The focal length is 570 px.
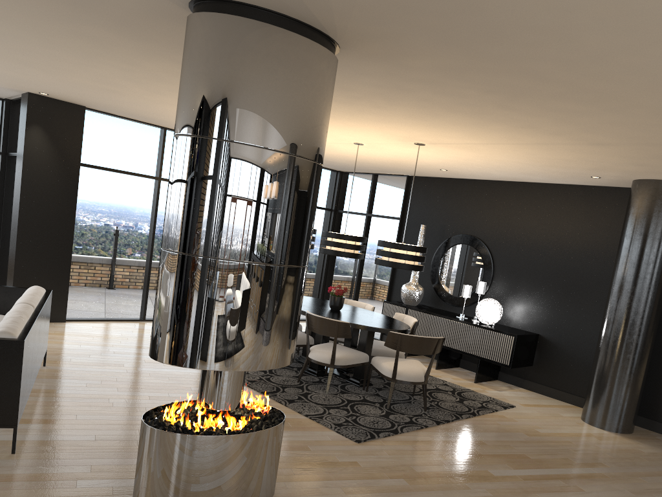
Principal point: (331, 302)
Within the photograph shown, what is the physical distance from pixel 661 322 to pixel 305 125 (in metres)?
5.35

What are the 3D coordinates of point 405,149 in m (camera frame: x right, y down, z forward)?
(0.85, -1.76, 6.53)

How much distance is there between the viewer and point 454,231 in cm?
852

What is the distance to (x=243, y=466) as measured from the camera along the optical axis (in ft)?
10.6

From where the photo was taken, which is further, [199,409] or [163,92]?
[163,92]

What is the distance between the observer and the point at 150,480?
10.2 ft

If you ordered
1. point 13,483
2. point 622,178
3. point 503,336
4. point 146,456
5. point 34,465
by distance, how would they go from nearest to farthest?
point 146,456
point 13,483
point 34,465
point 622,178
point 503,336

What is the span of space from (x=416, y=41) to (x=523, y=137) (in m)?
2.30

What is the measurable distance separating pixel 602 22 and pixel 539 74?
79 centimetres

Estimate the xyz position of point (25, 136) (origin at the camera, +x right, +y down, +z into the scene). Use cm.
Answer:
(-357, -194, 667)

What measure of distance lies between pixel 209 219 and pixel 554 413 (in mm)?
5253

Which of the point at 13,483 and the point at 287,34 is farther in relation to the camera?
the point at 13,483

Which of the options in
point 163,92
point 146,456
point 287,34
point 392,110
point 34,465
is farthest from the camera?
point 163,92

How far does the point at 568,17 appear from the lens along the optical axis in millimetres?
2370

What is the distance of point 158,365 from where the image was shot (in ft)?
20.1

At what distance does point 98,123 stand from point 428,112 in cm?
474

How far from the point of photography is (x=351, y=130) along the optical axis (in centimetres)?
585

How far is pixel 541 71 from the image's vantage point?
3.11 m

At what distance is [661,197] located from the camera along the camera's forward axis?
234 inches

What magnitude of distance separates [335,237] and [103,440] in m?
3.46

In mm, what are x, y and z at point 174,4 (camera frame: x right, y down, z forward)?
(-808, -1540, 2942)

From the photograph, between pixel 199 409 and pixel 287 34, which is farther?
pixel 199 409

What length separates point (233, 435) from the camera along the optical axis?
3147 millimetres
